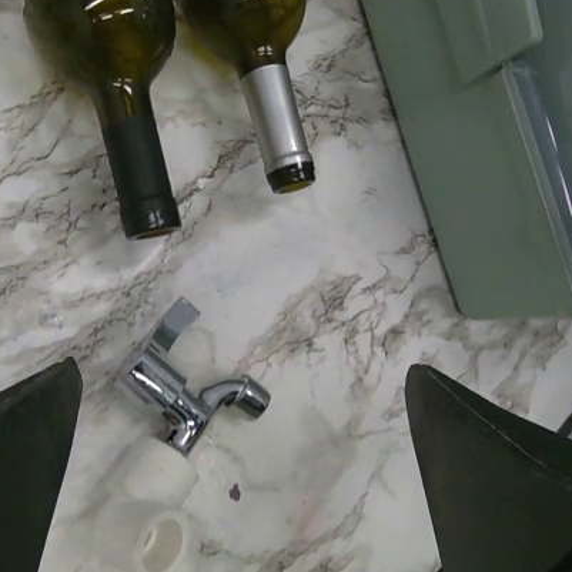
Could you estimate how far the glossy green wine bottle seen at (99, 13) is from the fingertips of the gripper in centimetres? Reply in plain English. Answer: The separation between the fingertips and the glossy green wine bottle seen at (99, 13) measures 20.6 centimeters.
